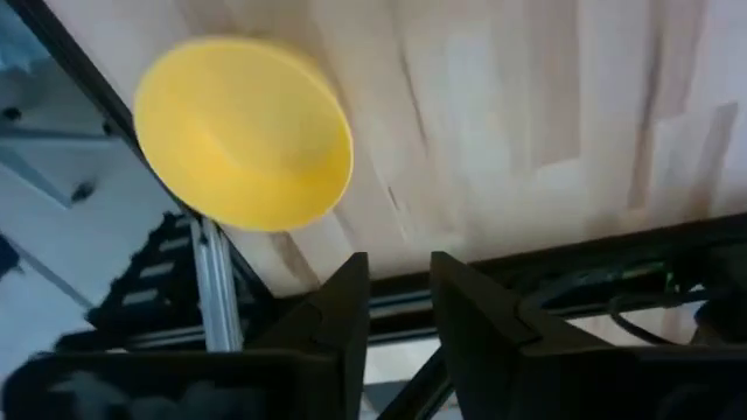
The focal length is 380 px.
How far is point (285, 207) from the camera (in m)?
0.254
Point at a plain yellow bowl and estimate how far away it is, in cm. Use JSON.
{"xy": [245, 138], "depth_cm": 24.7}
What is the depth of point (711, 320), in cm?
26.4
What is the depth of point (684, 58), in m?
0.206
